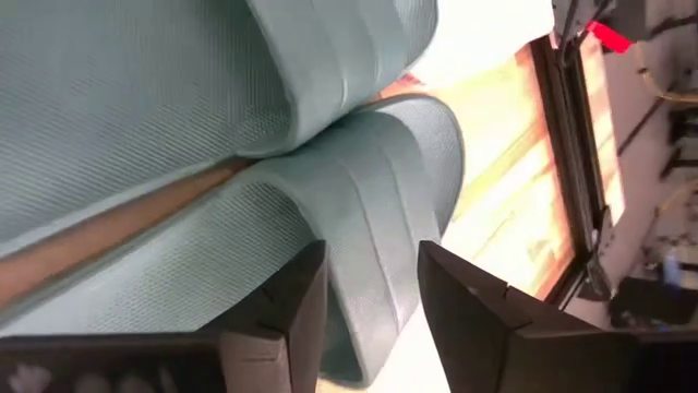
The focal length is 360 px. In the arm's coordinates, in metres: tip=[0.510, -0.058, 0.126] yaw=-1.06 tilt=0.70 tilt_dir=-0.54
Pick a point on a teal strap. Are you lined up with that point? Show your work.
Teal strap: at (371, 186)
Going straight down, the gripper lands at: (344, 245)
Offset right in the picture ~ 0.015 m
Offset up in the picture ~ 0.021 m
Picture right, in the arm's axes = (cos(yaw), sin(yaw)) = (cos(-1.06), sin(-1.06)) = (0.489, -0.872)
Picture up, in the arm's axes = (-sin(yaw), cos(yaw)) = (0.872, 0.489)
Move = offset right * picture right + offset up * picture up = 0.015 * (0.489, -0.872) + 0.021 * (0.872, 0.489) = (0.026, -0.003) m
New position = tip + move = (0.510, -0.058) + (0.026, -0.003) = (0.536, -0.061) m
Length of the move = sqrt(0.026**2 + (-0.003)**2) = 0.026 m
Lined up (within 0.02 m)? 0.026 >= 0.02, so no
